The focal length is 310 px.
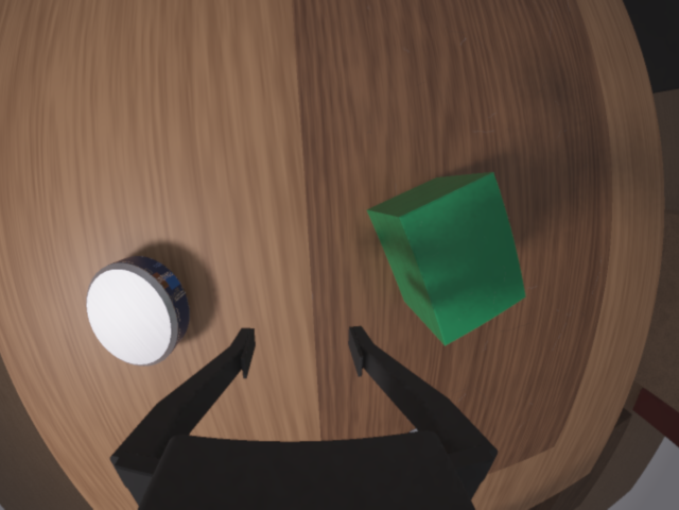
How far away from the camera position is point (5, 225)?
0.181 metres

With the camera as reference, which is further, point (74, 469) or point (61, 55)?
point (74, 469)

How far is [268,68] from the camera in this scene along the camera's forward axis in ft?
0.642

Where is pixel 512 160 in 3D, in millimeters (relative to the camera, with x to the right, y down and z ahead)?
(153, -80, 232)

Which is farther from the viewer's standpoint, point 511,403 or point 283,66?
point 511,403

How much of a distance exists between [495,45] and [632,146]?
241mm

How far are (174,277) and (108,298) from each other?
5.5 centimetres

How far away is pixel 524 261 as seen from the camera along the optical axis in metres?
0.251

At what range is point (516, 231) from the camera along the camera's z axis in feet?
0.800

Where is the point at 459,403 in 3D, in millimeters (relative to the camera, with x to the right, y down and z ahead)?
(126, 149, 273)

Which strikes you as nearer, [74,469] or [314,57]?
[314,57]

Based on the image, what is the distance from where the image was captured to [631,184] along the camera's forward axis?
25.8 cm

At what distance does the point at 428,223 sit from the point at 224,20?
0.218 metres

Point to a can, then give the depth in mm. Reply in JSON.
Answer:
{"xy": [138, 309], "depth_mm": 183}

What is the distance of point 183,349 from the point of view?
0.749 feet

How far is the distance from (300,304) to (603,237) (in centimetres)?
33.9

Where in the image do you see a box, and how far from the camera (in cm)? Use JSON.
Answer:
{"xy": [451, 252], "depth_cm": 15.4}

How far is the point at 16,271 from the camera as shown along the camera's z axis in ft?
0.627

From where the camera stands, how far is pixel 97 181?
0.631ft
